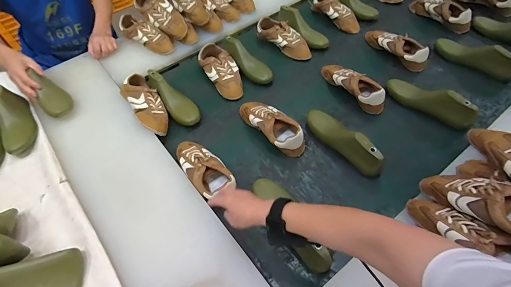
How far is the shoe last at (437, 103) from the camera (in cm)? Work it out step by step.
Opposite edges: (387, 81), (476, 120)
Physical span ≈ 28.2 cm
Apparent span = √((476 - 387)² + (120 - 81)²) = 97 px
Focal length ≈ 290 px
Distance from the camera = focal length · physical span / apparent span = 290 · 28.2 / 97 = 84.3 cm
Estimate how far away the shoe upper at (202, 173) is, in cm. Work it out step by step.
Opposite edges: (183, 142), (220, 189)
Physical span ≈ 15.2 cm
Apparent span = √((220 - 183)² + (189 - 142)²) = 60 px
Distance from the camera = focal length · physical span / apparent span = 290 · 15.2 / 60 = 73.5 cm
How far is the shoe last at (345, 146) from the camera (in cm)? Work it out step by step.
Opposite edges: (309, 112), (382, 168)
Physical span ≈ 24.5 cm
Apparent span = √((382 - 309)² + (168 - 112)²) = 92 px
Distance from the camera = focal length · physical span / apparent span = 290 · 24.5 / 92 = 77.2 cm
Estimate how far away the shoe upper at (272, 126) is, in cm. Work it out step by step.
Opposite edges: (243, 103), (303, 152)
Physical span ≈ 21.9 cm
Apparent span = √((303 - 243)² + (152 - 103)²) = 77 px
Distance from the camera = focal length · physical span / apparent span = 290 · 21.9 / 77 = 82.5 cm
